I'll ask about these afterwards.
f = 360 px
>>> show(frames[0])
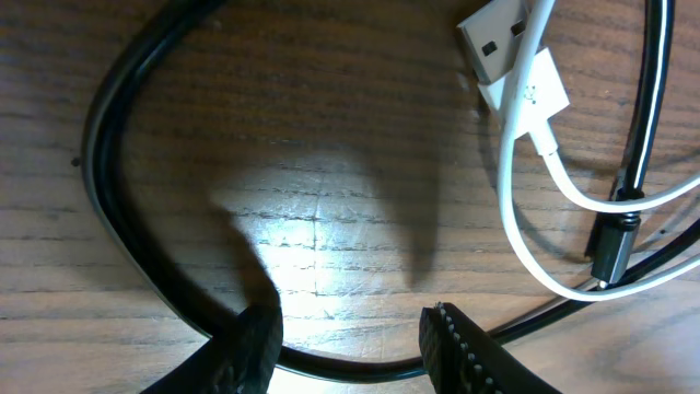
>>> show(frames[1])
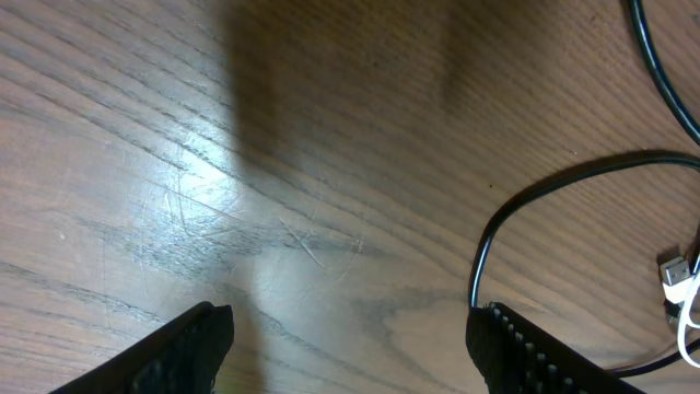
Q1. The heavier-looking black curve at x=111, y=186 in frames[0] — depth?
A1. 6.7 cm

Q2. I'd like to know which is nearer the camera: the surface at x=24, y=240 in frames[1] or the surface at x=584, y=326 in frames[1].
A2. the surface at x=24, y=240 in frames[1]

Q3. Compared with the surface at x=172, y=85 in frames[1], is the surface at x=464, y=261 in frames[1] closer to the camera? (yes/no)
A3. no

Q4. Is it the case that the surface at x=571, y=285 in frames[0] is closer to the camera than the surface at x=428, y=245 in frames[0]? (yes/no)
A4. no

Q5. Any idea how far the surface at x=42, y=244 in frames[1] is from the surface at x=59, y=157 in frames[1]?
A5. 3.9 cm

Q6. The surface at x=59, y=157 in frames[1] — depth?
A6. 12.7 cm

